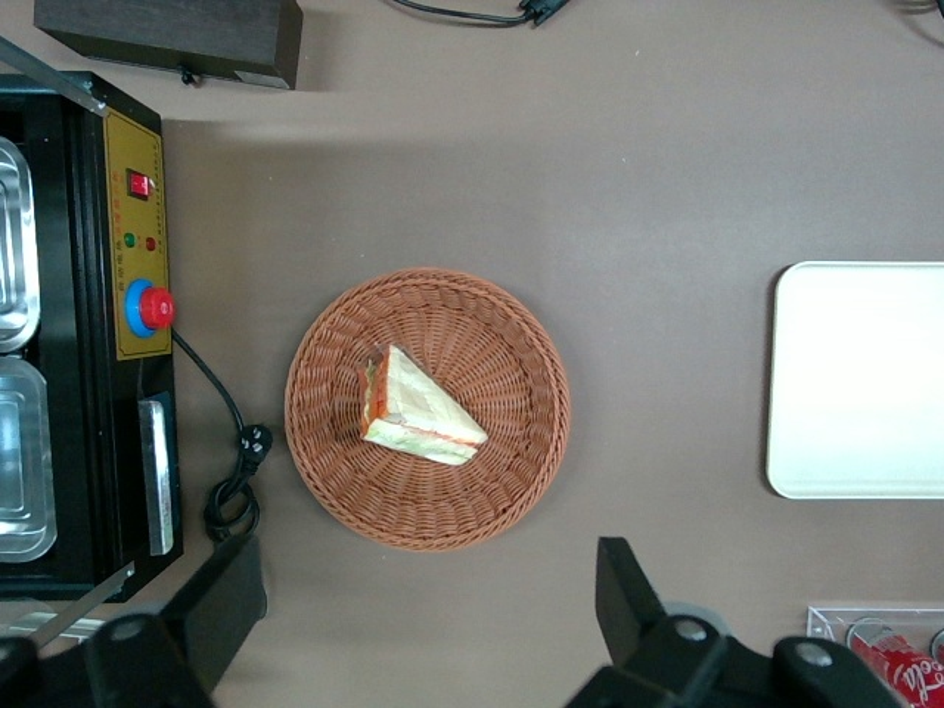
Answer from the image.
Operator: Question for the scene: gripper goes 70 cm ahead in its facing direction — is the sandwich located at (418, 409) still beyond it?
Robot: No.
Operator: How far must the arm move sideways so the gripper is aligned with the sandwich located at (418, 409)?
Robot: From here, 0.040 m to the left.
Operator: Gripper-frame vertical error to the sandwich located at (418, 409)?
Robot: Shift 0.053 m down.
